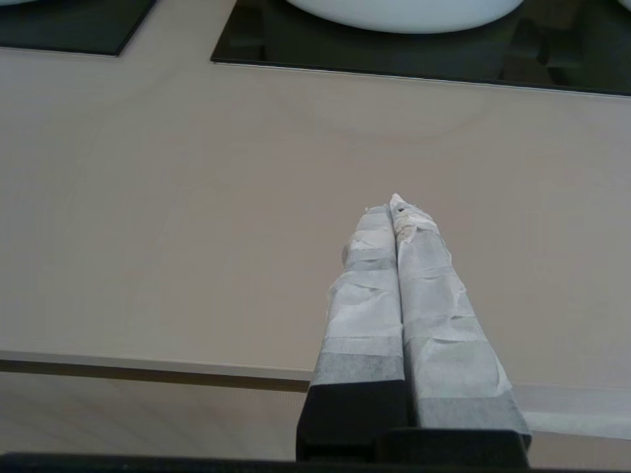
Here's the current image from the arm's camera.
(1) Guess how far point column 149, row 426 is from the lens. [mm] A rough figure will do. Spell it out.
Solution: two hundred twenty-three millimetres
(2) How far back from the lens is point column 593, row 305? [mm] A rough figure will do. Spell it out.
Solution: two hundred thirty-nine millimetres
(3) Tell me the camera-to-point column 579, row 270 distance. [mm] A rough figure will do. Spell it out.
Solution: two hundred fifty-three millimetres
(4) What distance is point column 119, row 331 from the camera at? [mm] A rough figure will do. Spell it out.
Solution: two hundred forty-nine millimetres
